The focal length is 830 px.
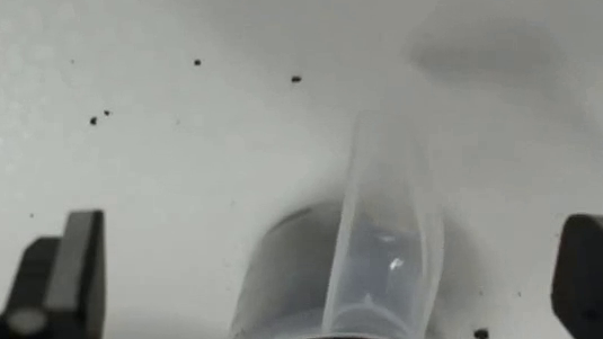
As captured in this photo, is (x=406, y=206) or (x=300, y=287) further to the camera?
(x=406, y=206)

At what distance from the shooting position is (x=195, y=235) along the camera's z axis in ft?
1.054

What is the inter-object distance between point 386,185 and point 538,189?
0.173 ft

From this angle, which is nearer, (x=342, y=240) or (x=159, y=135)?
(x=342, y=240)

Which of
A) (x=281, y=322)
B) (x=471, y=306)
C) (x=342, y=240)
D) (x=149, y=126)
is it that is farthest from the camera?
(x=471, y=306)

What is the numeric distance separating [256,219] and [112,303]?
0.073m

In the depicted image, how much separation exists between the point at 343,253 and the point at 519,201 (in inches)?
3.23

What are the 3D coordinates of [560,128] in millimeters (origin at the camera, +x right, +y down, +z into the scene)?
(87, -14, 301)

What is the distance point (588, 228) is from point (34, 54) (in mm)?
202

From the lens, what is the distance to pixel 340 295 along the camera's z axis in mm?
244

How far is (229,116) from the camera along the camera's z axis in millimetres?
299

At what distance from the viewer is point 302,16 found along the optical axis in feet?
0.928

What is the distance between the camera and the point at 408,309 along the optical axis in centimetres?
24.9

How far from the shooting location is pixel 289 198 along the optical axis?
31.4 centimetres

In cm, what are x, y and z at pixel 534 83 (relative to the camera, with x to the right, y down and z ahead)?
(7.7, -2.9, 29.4)

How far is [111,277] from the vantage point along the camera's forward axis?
1.084ft

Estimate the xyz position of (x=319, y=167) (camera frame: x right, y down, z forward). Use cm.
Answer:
(0.6, -0.1, 30.8)

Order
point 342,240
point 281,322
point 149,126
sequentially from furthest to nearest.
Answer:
point 149,126 → point 342,240 → point 281,322

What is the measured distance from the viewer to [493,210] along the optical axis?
0.315 metres

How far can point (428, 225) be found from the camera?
312mm

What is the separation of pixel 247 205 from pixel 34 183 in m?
0.084

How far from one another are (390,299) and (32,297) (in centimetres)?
14.4

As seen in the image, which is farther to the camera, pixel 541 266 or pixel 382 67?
pixel 541 266
